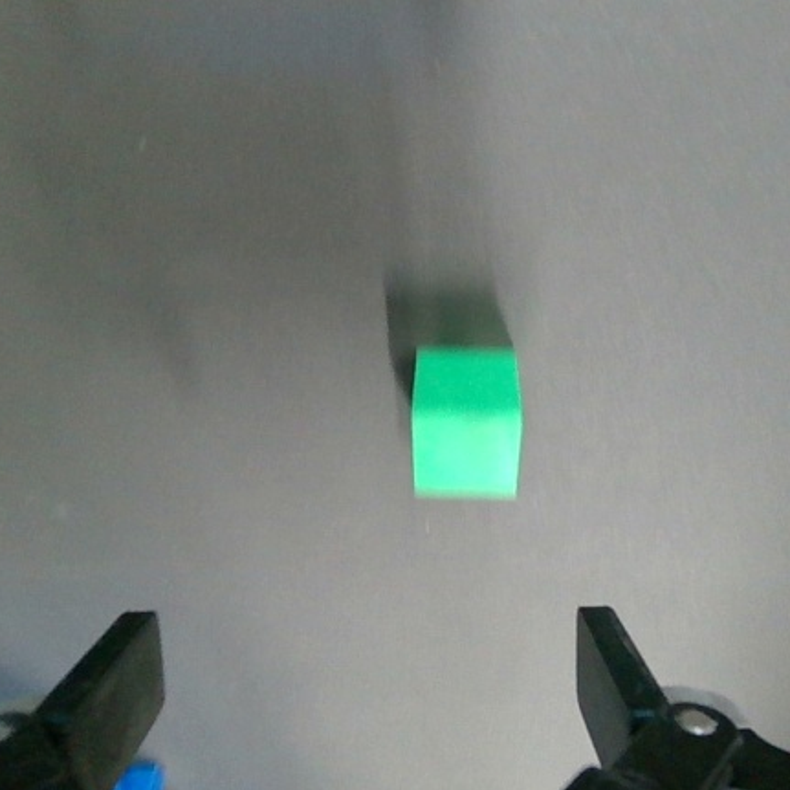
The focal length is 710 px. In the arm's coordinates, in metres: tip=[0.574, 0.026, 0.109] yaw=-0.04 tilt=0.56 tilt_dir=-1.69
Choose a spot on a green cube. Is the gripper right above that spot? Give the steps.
Green cube: pixel (466, 398)
Where the gripper would land: (400, 374)
Offset right in the image ≈ 0.023 m
Offset up in the image ≈ 0.008 m, ignoring height (the point only appears below the landing spot because of the viewpoint)
Image right, in the arm's axes = (cos(yaw), sin(yaw)) = (cos(-0.04), sin(-0.04)) = (0.999, -0.040)
Image up, in the arm's axes = (-sin(yaw), cos(yaw)) = (0.040, 0.999)
Move = offset right × image right + offset up × image up = 0.023 × (0.999, -0.040) + 0.008 × (0.040, 0.999) = (0.023, 0.007) m
Target = tip + move = (0.574, 0.026) + (0.023, 0.007) = (0.597, 0.033) m
Distance to move = √(0.023² + 0.007²) = 0.024 m
Lined up (within 0.02 m)? 0.024 ≥ 0.02, so no
